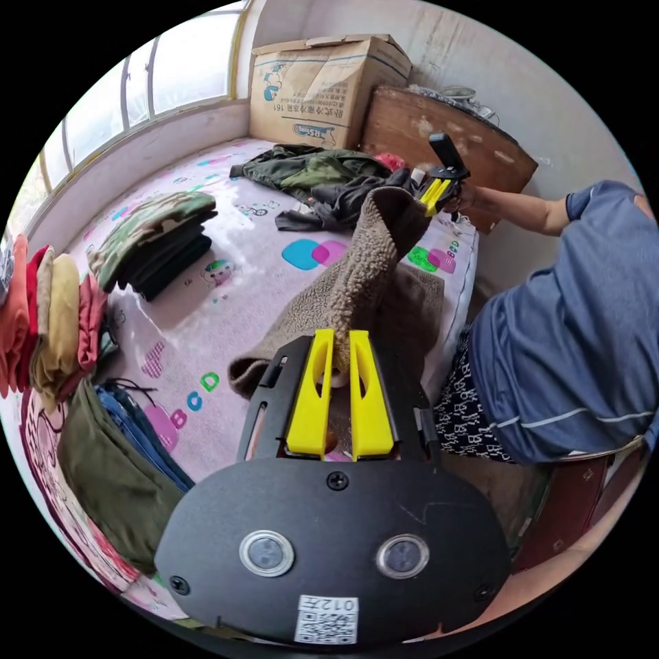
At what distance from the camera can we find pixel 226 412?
324mm

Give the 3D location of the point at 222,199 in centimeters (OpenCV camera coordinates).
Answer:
(-46.6, -57.5, 61.5)

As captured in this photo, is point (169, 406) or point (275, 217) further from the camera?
point (275, 217)

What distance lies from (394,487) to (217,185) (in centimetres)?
114.8

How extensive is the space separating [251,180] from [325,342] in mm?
1035

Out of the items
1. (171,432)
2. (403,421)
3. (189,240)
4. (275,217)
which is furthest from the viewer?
(275,217)

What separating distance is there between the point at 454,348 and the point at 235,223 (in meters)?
0.803

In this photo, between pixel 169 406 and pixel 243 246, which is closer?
pixel 169 406

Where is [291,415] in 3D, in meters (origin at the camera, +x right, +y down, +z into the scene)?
(-0.017, 0.032, 0.072)

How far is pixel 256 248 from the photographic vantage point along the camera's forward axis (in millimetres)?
514

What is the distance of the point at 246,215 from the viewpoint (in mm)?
577

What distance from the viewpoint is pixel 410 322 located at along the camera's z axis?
457 mm

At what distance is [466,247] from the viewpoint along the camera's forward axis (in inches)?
28.21

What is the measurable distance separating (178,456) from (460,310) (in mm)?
838

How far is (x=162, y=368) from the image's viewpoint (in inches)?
13.14

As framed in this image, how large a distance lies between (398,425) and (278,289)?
45.4 centimetres

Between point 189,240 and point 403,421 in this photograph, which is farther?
point 189,240

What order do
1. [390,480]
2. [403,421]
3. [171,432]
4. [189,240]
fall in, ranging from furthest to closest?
[189,240] → [171,432] → [403,421] → [390,480]

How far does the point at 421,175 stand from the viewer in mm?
761

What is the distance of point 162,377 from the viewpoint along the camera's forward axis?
326 mm

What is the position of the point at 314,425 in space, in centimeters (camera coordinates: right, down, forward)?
(-0.7, 3.4, 6.9)

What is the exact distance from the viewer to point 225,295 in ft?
1.424

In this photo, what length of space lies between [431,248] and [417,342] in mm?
454
